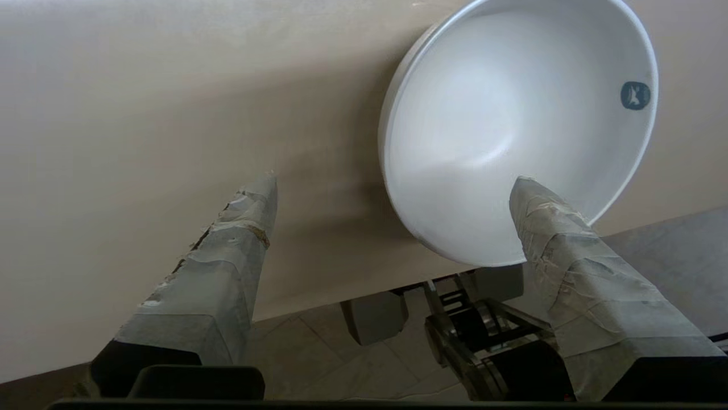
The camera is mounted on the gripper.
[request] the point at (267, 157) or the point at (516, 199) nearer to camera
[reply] The point at (516, 199)
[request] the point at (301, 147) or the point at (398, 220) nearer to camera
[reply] The point at (301, 147)
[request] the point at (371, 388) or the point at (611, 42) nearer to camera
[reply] The point at (611, 42)
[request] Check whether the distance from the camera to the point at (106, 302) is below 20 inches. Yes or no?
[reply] Yes
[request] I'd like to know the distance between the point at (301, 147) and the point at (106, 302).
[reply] 5.7 inches
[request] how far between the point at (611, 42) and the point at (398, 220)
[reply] 5.4 inches
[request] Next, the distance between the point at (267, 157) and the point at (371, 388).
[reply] 67.0 inches
